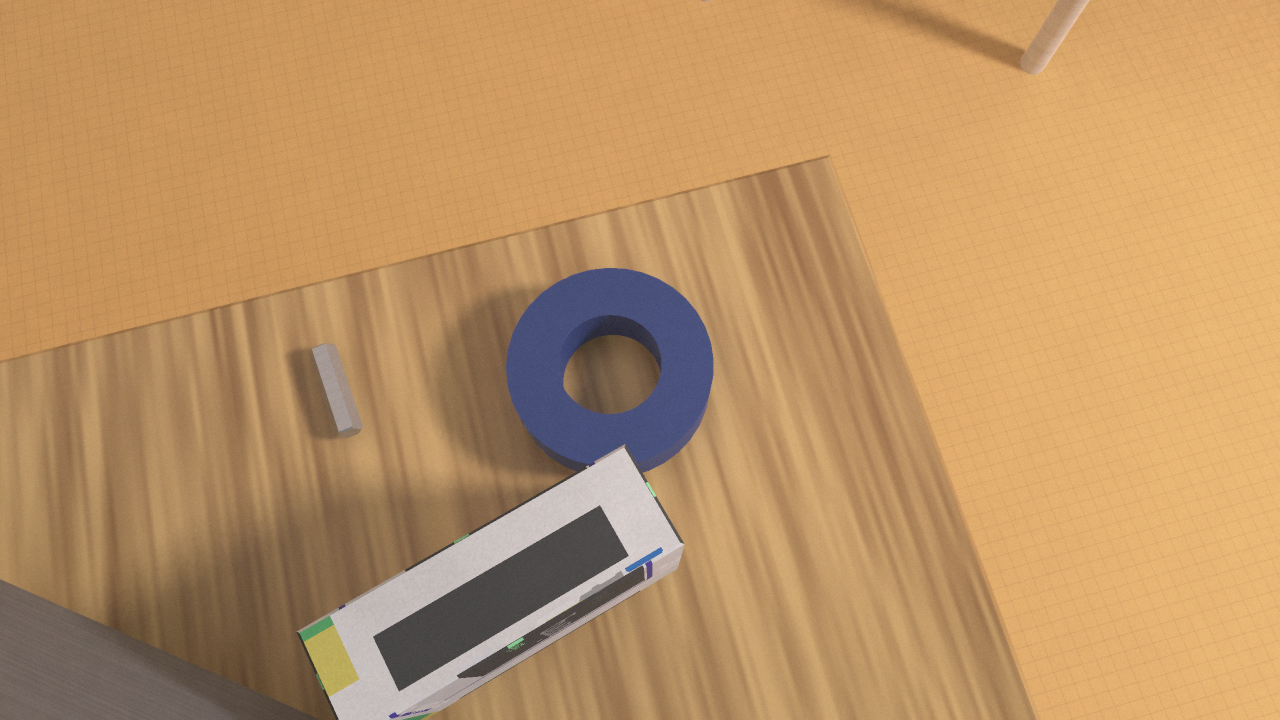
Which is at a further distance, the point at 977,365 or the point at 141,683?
the point at 977,365

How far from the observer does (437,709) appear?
0.889 ft

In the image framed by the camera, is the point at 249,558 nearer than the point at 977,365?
Yes

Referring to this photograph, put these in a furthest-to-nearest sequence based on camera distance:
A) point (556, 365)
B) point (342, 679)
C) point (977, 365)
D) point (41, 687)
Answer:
point (977, 365), point (556, 365), point (342, 679), point (41, 687)

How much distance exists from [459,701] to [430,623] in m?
0.069

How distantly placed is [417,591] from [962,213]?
91.4 centimetres

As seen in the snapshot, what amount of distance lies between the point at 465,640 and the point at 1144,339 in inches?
37.06

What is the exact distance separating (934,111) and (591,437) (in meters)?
0.897

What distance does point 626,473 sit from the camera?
0.236 meters

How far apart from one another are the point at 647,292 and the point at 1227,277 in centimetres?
92.9

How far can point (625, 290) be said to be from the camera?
301 millimetres

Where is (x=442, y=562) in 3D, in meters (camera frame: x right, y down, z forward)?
(-0.048, 0.049, 0.230)

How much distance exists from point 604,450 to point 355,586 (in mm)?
88

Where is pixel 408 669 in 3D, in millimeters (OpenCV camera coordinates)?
(-54, 72, 222)

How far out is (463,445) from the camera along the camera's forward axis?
0.306m

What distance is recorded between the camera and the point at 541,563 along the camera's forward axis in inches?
9.02

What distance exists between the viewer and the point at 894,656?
285 millimetres

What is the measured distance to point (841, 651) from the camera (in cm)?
28.6

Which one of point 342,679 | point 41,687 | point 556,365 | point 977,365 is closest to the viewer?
point 41,687

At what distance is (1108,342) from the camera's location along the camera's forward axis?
0.976 metres

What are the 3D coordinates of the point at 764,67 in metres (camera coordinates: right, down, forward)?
(0.141, -0.331, 1.079)

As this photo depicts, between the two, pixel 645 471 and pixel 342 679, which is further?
pixel 645 471

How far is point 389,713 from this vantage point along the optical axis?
0.219 meters
